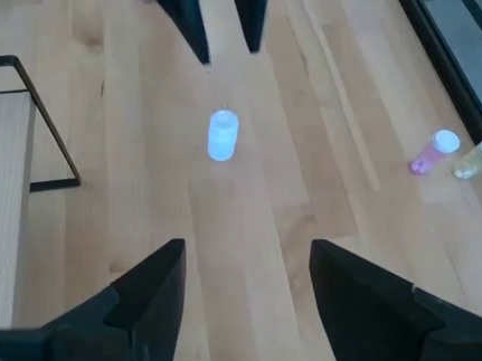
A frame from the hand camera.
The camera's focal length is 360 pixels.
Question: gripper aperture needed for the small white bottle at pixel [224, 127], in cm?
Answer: 3.3 cm

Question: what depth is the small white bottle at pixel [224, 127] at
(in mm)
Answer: 396 mm

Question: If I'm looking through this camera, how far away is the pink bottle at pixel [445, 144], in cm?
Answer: 39.8 cm

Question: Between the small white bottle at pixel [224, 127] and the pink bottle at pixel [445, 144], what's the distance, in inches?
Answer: 9.8 in

